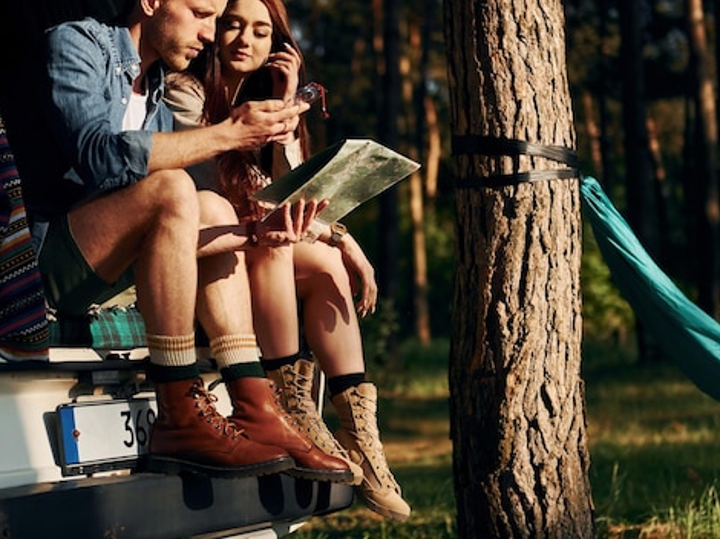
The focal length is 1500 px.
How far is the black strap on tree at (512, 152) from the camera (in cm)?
447.3
